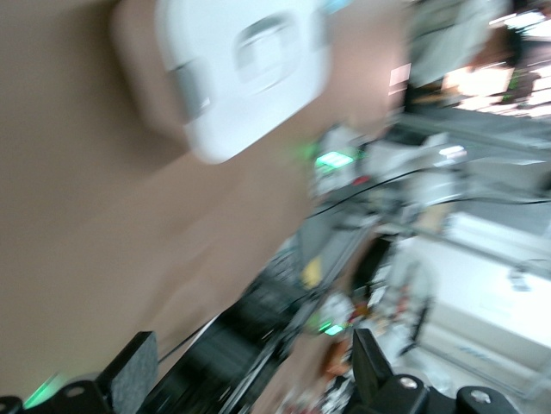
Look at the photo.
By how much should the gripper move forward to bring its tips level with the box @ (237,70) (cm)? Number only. 32.7
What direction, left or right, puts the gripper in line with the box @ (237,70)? left
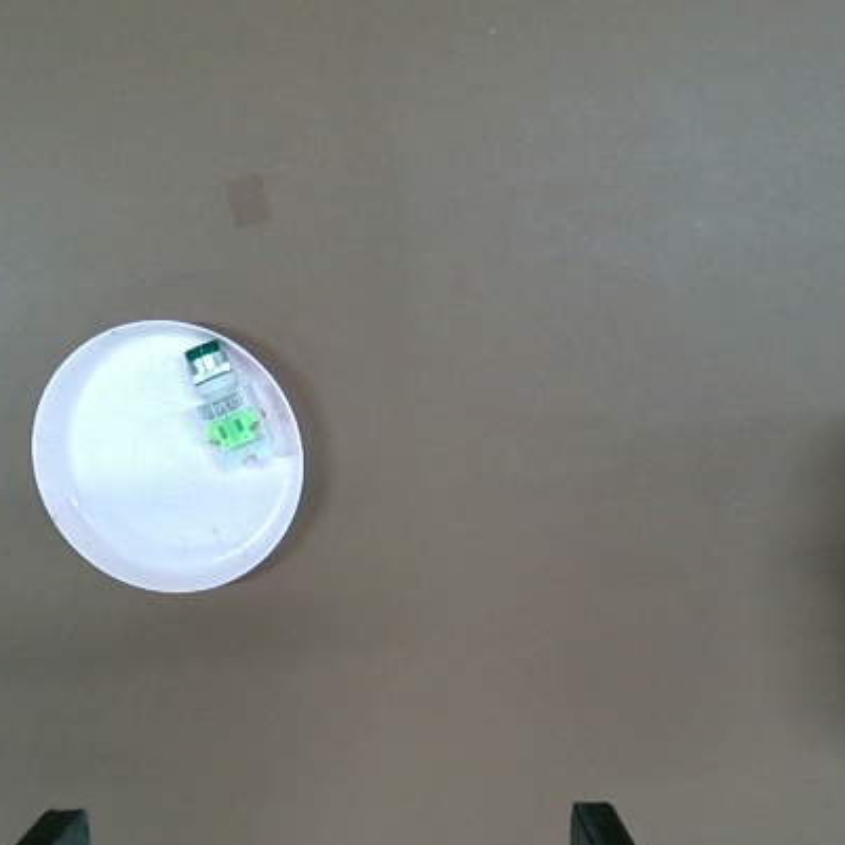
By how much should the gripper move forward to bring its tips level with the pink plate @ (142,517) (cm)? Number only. 41.5
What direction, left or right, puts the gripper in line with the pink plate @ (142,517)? left
